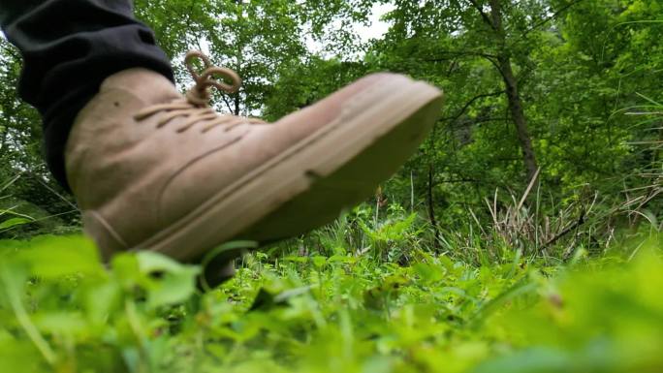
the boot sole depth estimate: 57 centimeters.
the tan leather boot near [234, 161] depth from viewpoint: 60 centimeters.
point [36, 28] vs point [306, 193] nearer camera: Point [306, 193].
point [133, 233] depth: 60 centimeters.
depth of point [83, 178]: 64 centimeters.
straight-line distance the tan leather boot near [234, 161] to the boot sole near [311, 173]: 7 centimeters.
